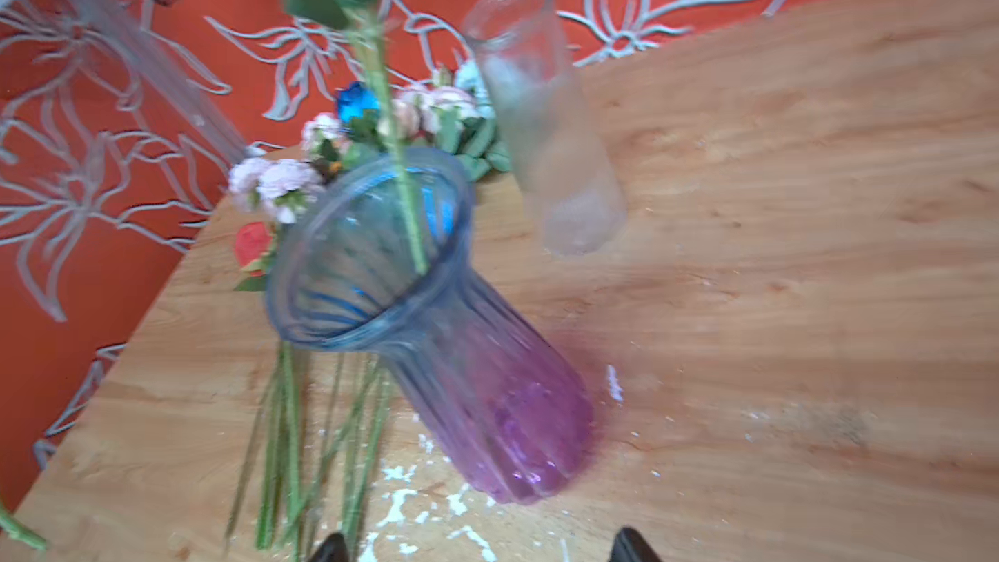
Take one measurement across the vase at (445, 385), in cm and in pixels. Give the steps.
Real size: about 21.4 cm
Endpoints: (333, 183), (510, 501)
Size in pixels = sqrt((510 - 333)^2 + (501 - 183)^2) = 364 px
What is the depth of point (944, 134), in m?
0.347
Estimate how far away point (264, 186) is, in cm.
58.1
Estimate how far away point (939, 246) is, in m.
0.307
